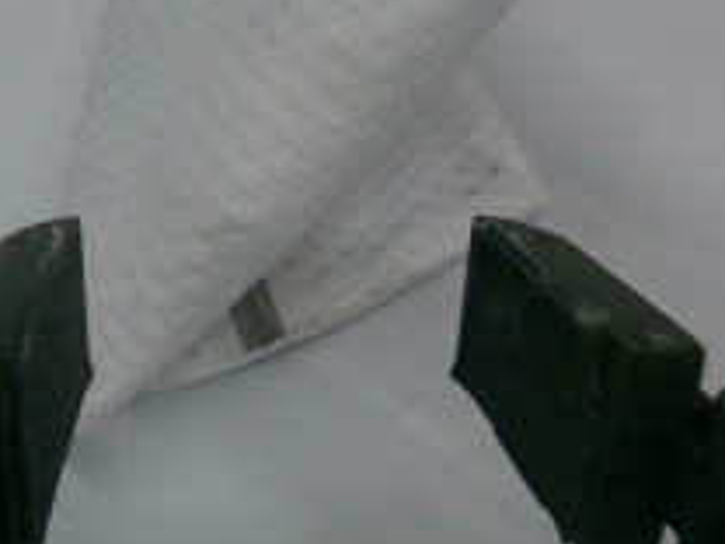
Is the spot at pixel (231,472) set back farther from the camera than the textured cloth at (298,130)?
Yep.
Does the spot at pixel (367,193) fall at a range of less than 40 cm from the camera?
Yep.
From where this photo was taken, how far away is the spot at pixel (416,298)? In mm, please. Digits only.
175
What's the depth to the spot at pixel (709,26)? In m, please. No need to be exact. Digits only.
0.20
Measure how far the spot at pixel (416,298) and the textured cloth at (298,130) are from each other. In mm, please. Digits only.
58
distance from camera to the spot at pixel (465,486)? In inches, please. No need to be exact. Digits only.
6
